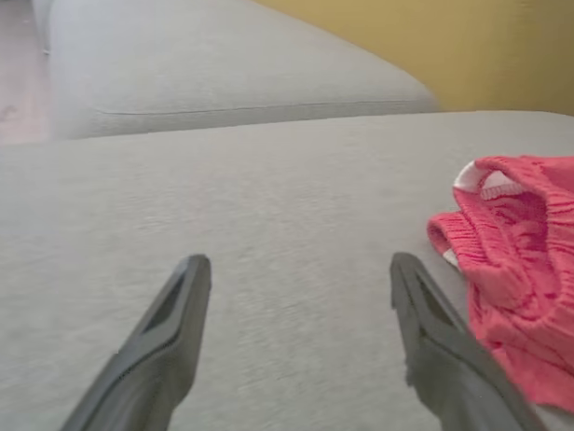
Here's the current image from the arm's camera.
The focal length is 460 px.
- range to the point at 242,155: 13.2 inches
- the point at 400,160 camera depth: 13.6 inches
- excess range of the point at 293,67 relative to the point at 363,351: 19.1 inches
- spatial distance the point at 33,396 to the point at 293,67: 23.4 inches
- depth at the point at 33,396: 6.0 inches
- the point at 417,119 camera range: 18.0 inches
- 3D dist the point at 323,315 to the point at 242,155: 6.7 inches
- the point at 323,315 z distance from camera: 7.8 inches
